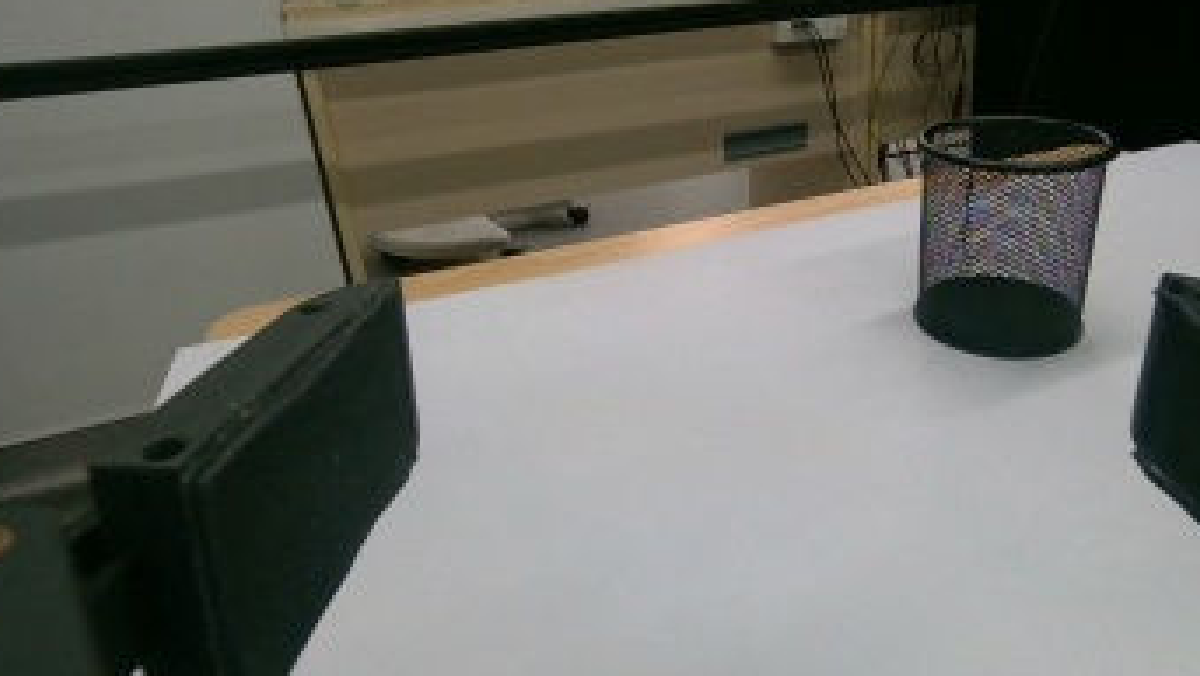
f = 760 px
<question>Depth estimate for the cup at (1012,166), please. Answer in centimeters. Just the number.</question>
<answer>32.2</answer>
